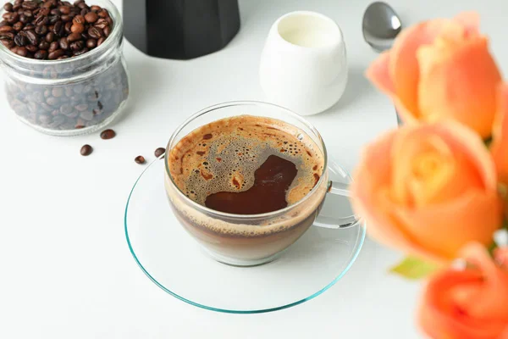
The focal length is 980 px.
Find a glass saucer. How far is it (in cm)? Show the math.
Location: (224, 279)
Opposite edges: (128, 240), (345, 272)
Span in pixels = sqrt((345 - 128)^2 + (272 - 240)^2) = 219 px
True span ≈ 15.2 cm
Depth = focal length * true span / span in pixels = 980 * 15.2 / 219 = 68.0 cm
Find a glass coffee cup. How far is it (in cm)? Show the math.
Location: (262, 225)
Opposite edges: (164, 159), (354, 225)
Span in pixels = sqrt((354 - 164)^2 + (225 - 159)^2) = 201 px
True span ≈ 13.0 cm
Depth = focal length * true span / span in pixels = 980 * 13.0 / 201 = 63.4 cm
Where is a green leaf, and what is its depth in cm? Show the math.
Location: (414, 268)
Opposite edges: (389, 269), (439, 267)
Span in pixels = sqrt((439 - 389)^2 + (269 - 267)^2) = 50 px
True span ≈ 1.8 cm
Depth = focal length * true span / span in pixels = 980 * 1.8 / 50 = 35.3 cm
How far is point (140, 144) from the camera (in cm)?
79.2
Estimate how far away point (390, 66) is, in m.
0.36
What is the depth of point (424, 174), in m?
0.33
